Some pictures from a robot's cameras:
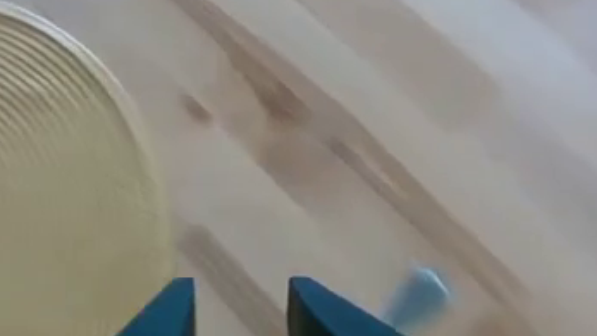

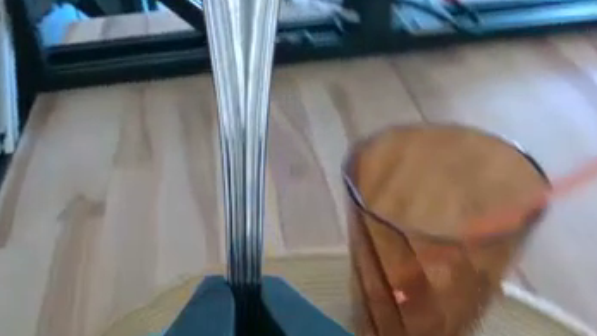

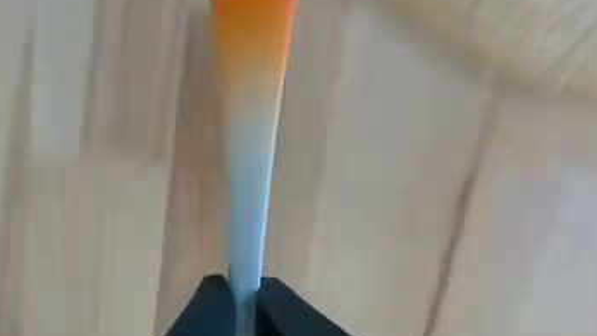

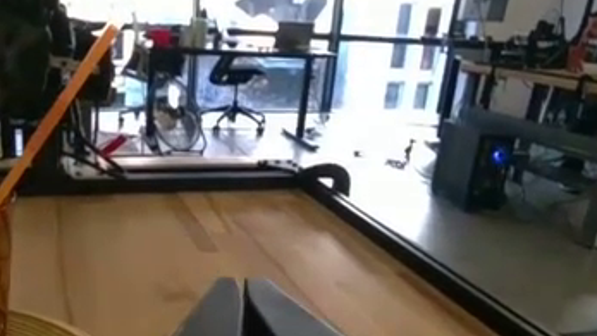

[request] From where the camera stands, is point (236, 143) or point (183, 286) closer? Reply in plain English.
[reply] Point (183, 286) is in front.
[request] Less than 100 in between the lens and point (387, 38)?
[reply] No.
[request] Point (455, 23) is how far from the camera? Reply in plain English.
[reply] 157.9 in.
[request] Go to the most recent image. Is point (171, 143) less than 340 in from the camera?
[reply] Yes.
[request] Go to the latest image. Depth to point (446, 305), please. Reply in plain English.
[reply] About 20.7 in.
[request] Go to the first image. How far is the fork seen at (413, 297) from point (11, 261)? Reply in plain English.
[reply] About 8.2 in, straight-line.
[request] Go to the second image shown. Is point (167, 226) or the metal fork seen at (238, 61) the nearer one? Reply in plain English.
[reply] The metal fork seen at (238, 61), by the look of it.
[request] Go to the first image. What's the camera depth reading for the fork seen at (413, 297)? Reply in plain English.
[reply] 11.4 in.
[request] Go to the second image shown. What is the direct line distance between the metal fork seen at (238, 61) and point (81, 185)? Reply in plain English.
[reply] Estimated: 14.8 in.
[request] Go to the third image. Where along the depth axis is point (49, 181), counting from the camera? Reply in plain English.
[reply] 6.3 in.
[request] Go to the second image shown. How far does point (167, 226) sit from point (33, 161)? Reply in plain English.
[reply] They're about 6.2 in apart.
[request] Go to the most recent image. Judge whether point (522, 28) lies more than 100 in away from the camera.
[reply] Yes.
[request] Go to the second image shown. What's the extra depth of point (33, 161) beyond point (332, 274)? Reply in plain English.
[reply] It's 4.0 in farther away.
